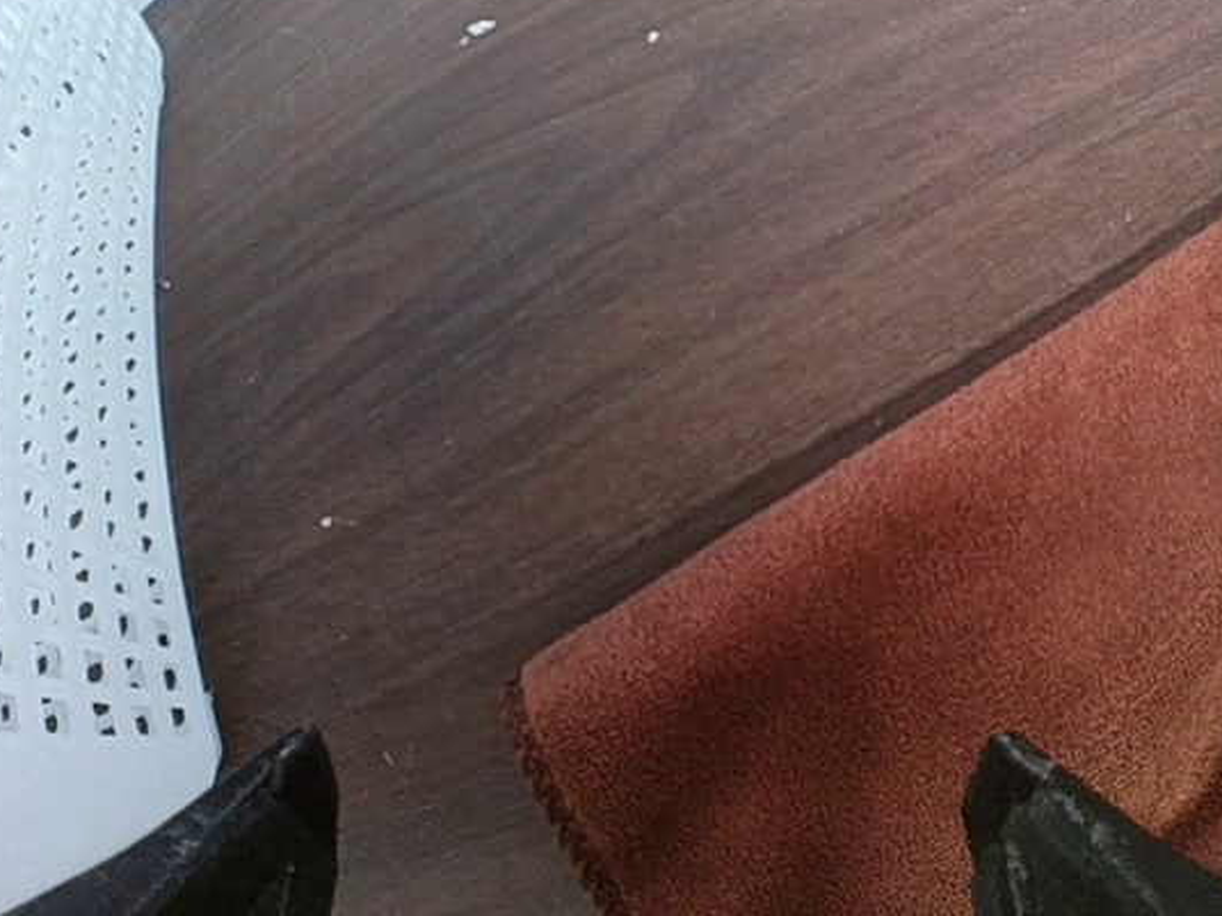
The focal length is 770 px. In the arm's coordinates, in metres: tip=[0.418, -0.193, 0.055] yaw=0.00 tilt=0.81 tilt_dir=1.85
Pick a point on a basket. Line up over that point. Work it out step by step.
Basket: pixel (7, 394)
Spot straight below the gripper: (696, 764)
Offset right in the image ≈ -0.125 m
Offset up in the image ≈ 0.056 m
Image right, in the arm's axes = (cos(yaw), sin(yaw)) = (cos(0.00), sin(0.00)) = (1.000, 0.000)
Image up, in the arm's axes = (-sin(yaw), cos(yaw)) = (0.000, 1.000)
Move = offset right × image right + offset up × image up = -0.125 × (1.000, 0.000) + 0.056 × (0.000, 1.000) = (-0.125, 0.056) m
Goal = tip + move = (0.418, -0.193) + (-0.125, 0.056) = (0.293, -0.137) m
Distance to move = √((-0.125)² + 0.056²) = 0.137 m
Lined up before the move (within 0.02 m)? 0.137 ≥ 0.02, so no
